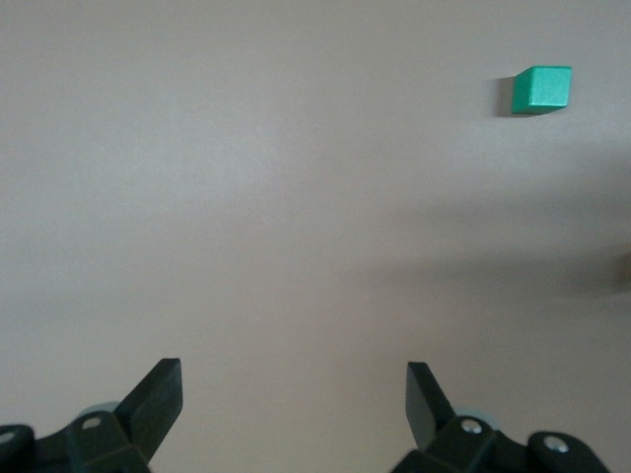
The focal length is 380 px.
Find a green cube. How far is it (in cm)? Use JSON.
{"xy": [542, 88], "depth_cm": 47.7}
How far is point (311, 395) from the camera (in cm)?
60.0
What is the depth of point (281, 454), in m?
0.617
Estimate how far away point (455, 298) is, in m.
0.570
